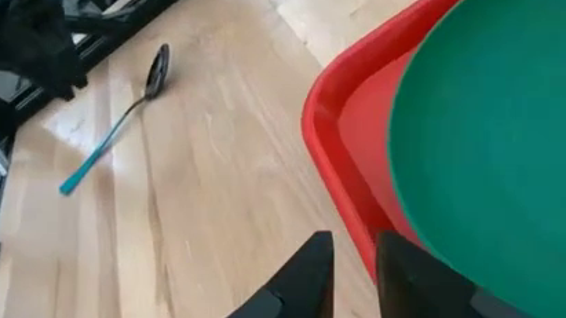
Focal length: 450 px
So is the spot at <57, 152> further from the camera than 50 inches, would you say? No.
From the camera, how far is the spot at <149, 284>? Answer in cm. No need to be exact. About 34 centimeters.
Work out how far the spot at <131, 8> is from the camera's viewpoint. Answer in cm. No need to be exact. About 67 centimeters.
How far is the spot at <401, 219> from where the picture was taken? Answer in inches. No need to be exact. About 10 inches.
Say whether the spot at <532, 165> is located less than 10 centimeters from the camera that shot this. No.
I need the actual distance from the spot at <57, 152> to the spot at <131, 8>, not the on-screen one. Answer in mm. About 238 millimeters.
